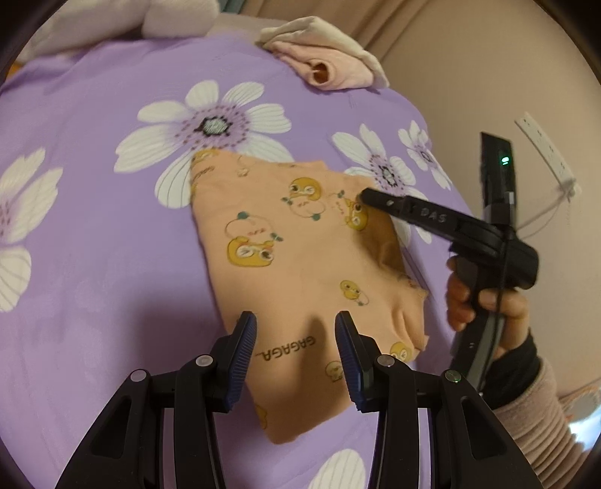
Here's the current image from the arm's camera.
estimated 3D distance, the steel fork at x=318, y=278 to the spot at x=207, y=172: steel fork not visible
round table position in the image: no round table in this image
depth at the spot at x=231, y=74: 11.6 inches
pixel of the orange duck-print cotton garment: x=300, y=263
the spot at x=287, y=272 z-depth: 6.5 inches
